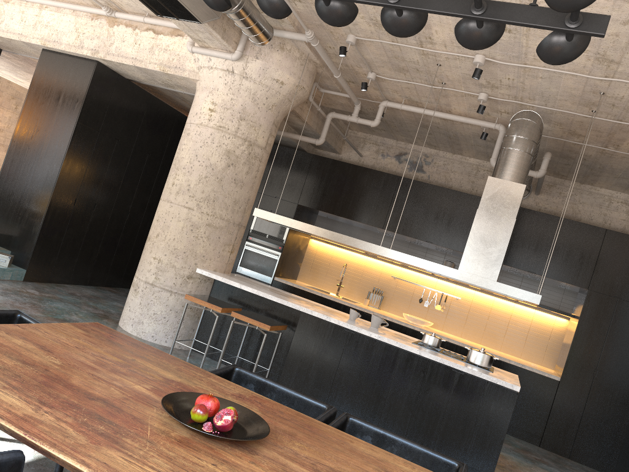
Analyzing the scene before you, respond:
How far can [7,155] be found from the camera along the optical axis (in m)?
7.40

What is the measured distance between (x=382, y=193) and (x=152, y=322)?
156 inches

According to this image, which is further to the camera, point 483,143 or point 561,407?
point 483,143

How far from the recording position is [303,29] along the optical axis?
5.82m

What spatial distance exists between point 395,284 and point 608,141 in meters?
3.93

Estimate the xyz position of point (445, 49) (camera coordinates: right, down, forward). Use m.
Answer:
(1.27, -1.82, 5.32)

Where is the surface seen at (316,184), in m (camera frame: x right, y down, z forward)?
(0.03, -0.83, 8.69)

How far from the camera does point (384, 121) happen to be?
28.0ft

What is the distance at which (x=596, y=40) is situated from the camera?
429 centimetres

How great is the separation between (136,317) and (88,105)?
2978 mm

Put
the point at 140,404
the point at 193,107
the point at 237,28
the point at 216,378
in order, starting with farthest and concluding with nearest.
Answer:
the point at 193,107 → the point at 237,28 → the point at 216,378 → the point at 140,404

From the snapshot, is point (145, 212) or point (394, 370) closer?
point (394, 370)

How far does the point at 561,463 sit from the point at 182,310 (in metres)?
4.95

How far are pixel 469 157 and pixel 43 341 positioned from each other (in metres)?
7.71

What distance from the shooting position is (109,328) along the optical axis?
10.0ft

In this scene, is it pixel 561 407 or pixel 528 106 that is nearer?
pixel 528 106

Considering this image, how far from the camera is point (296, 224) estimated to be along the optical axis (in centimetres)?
596

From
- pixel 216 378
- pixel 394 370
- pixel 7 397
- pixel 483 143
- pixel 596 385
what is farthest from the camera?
pixel 483 143

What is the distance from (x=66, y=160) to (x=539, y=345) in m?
7.23

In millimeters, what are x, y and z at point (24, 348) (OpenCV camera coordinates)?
(-1219, 473, 2288)

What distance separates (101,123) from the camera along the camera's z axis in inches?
293

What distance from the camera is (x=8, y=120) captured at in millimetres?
15629

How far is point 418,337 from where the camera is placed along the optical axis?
25.8 feet
